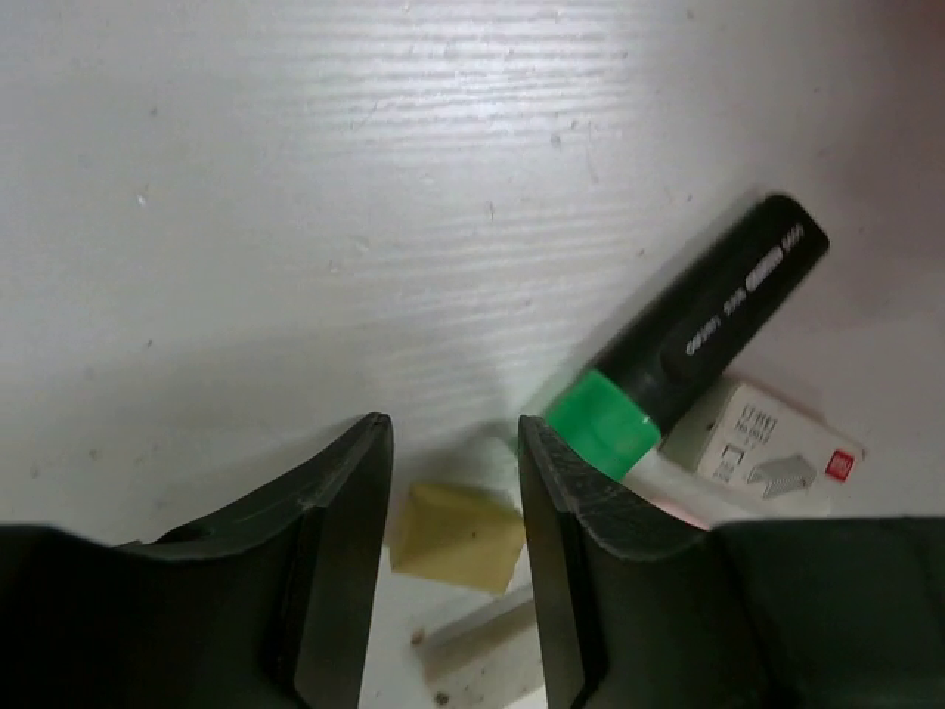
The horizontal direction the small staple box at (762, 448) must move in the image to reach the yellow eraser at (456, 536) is left.
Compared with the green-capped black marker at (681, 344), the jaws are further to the left in the image.
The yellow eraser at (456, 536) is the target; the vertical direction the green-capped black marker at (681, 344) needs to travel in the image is down.
